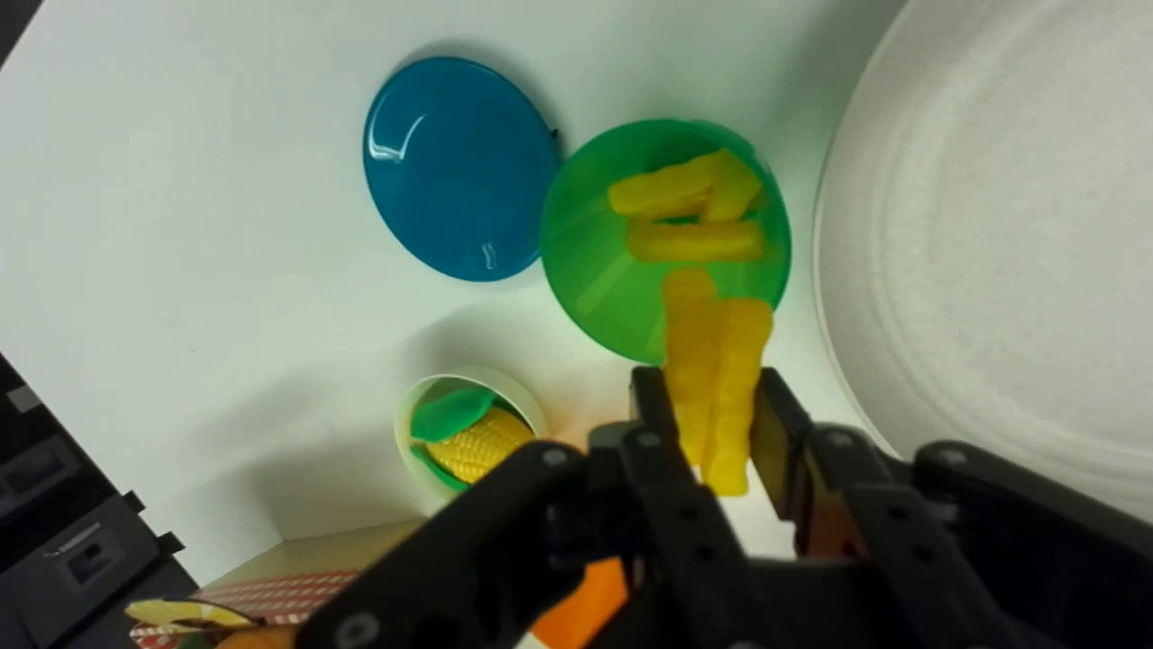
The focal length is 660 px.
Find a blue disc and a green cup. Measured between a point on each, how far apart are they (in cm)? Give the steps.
Blue disc: pixel (459, 172), depth ≈ 28.5 cm
Green cup: pixel (585, 243), depth ≈ 22.4 cm
Offset in the image plane ≈ 6.6 cm
Depth offset = 28.5 - 22.4 = 6.1 cm
Distance = sqrt(offset in the image plane^2 + depth offset^2) = sqrt(6.6^2 + 6.1^2) = 9.0 cm
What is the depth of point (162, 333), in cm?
40.4
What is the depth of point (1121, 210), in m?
0.215
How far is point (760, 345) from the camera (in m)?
0.158
